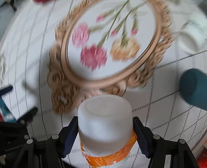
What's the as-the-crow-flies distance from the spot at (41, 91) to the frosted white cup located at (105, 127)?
Looks like 18.4 cm.
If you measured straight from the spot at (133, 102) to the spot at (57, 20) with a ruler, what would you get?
It comes to 25.3 cm.
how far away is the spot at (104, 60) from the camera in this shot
I'd say 17.0 cm.
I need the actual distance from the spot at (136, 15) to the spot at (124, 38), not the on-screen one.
6.9 cm
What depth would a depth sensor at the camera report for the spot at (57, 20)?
I'd say 16.9 cm.
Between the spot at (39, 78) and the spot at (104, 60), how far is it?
My estimate is 15.5 cm.
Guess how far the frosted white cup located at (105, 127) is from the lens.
About 7.9 cm.
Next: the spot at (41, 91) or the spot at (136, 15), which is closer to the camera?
The spot at (136, 15) is closest.
